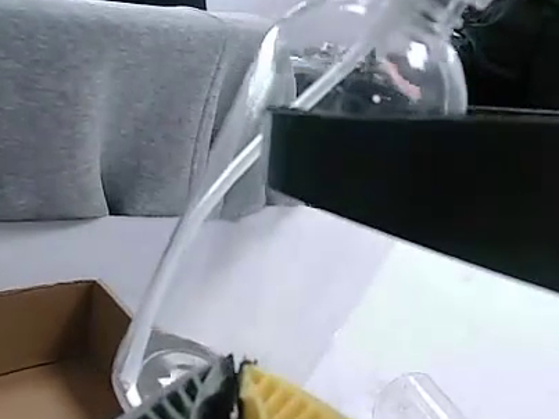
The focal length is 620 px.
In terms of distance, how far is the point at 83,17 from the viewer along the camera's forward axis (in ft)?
1.38

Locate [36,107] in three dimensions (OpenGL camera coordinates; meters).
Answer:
(-0.172, 0.072, -0.448)

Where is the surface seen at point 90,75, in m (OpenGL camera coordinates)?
(-0.132, 0.093, -0.443)

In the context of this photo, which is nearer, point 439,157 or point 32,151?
point 439,157

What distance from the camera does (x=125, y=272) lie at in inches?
18.42

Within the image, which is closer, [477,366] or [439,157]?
[439,157]

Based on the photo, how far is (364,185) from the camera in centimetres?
9.6

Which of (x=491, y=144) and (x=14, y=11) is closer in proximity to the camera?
(x=491, y=144)

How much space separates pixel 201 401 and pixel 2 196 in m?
0.44

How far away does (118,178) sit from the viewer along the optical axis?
0.53m

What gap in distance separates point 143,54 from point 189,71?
4.1 cm

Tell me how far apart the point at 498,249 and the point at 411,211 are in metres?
0.01

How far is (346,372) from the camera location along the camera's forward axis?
38.7 cm

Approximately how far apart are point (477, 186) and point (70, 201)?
1.584 ft

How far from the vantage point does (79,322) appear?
36.7cm

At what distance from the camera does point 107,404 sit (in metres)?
0.34

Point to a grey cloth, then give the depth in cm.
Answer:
[28, 101], 44.3 cm

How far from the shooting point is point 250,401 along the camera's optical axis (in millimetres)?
114
